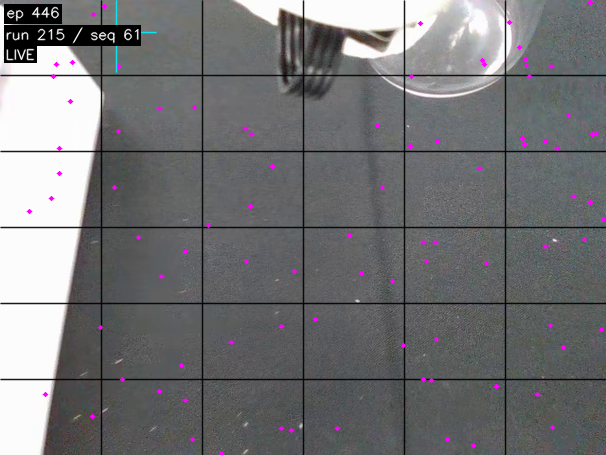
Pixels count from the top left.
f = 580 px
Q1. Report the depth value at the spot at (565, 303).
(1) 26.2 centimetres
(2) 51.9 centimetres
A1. (1) 26.2 centimetres

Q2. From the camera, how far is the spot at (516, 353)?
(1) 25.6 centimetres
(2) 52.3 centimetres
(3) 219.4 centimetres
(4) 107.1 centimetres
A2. (1) 25.6 centimetres

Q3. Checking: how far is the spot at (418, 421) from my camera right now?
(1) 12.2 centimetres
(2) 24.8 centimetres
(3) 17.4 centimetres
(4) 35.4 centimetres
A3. (2) 24.8 centimetres

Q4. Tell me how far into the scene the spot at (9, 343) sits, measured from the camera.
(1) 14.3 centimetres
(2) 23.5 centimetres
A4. (2) 23.5 centimetres

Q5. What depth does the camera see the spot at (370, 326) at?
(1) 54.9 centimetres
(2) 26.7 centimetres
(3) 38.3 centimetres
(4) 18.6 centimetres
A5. (2) 26.7 centimetres

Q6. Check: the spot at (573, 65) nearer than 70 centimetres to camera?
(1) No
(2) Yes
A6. (2) Yes

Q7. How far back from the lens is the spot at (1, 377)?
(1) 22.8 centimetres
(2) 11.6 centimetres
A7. (1) 22.8 centimetres

